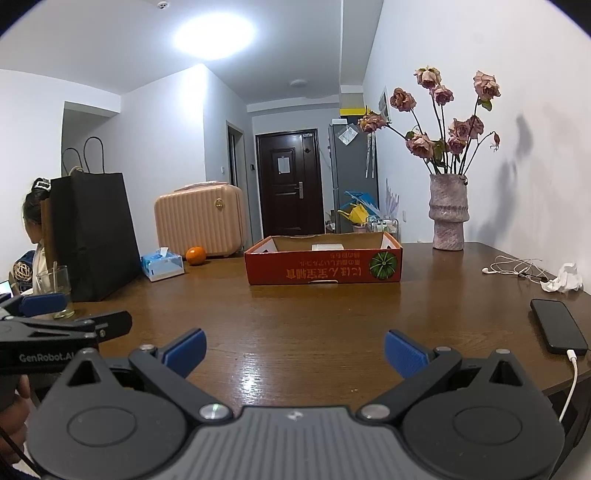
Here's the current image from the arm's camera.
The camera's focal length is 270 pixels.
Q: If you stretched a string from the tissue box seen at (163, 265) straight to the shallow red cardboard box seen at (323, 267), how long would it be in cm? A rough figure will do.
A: 43 centimeters
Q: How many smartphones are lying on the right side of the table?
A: There is one smartphone on the right side of the table.
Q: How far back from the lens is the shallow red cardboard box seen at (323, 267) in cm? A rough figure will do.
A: 55 centimeters
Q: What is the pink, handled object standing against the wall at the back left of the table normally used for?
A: Carrying belongings while travelling
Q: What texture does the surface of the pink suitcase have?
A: Vertical ridges
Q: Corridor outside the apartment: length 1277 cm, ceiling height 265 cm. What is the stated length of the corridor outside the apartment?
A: 1277 cm
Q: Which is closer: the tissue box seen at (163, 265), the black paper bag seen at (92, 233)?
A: The black paper bag
